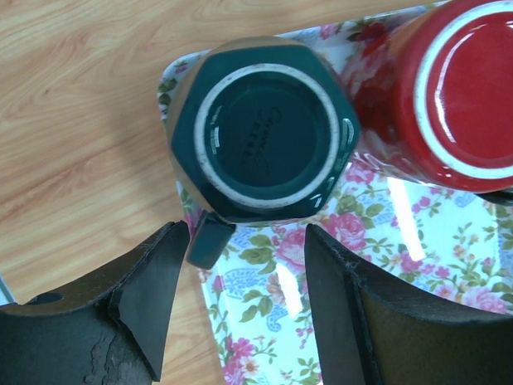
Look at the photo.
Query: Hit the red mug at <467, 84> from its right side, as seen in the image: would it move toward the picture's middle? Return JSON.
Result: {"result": "yes"}
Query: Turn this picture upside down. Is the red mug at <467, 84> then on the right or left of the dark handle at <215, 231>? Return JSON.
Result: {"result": "left"}
